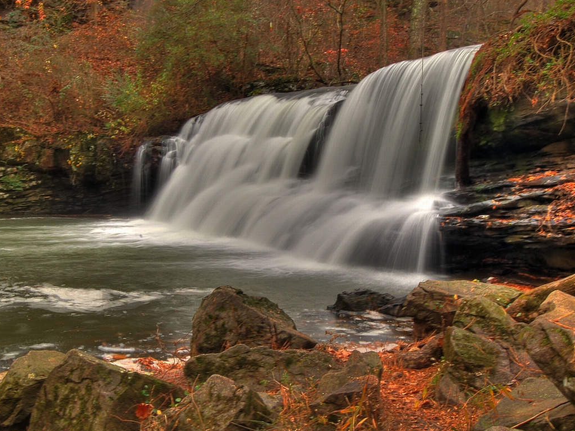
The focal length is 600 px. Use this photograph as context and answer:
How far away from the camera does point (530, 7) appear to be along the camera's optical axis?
2521 centimetres

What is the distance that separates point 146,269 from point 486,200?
517 cm

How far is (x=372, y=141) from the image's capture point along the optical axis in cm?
1210

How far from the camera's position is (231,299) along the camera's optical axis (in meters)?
4.77

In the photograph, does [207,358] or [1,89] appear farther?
[1,89]

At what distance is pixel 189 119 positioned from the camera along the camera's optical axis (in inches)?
716

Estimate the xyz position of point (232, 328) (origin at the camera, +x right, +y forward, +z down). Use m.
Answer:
(-0.43, 4.67, 0.89)

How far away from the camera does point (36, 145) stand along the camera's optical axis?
1697 cm

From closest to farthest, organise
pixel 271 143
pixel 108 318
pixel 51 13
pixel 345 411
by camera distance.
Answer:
pixel 345 411 → pixel 108 318 → pixel 271 143 → pixel 51 13

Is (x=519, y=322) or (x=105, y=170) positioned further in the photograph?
(x=105, y=170)

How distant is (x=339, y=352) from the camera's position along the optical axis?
4.99 metres

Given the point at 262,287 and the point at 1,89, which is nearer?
the point at 262,287

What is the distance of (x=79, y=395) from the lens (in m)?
3.31

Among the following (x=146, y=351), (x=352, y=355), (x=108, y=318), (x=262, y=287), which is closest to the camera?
(x=352, y=355)

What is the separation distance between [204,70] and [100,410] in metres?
16.5

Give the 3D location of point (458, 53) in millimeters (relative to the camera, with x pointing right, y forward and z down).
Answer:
(3266, 11393, -3090)

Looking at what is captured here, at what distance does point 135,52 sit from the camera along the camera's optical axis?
1951 cm

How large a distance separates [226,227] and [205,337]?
8352 mm

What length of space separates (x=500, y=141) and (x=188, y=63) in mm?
11962

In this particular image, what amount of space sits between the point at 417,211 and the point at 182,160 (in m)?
8.85

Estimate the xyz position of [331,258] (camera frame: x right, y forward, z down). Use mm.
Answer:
(714, 9589, 692)

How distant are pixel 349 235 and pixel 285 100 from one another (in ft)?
21.7

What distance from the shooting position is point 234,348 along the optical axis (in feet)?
12.8
